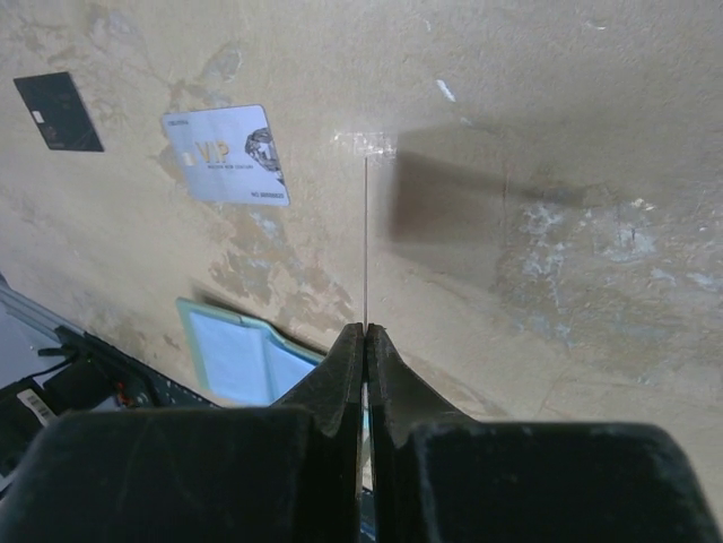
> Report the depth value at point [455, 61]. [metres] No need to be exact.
0.16 m
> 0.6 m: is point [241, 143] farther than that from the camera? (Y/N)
N
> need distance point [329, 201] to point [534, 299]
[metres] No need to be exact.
0.11 m
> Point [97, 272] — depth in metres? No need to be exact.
0.44 m
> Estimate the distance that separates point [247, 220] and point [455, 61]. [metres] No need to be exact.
0.16 m
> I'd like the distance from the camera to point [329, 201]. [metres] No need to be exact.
0.23 m
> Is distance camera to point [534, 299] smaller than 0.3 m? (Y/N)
Y
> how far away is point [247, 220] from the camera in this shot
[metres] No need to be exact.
0.27 m
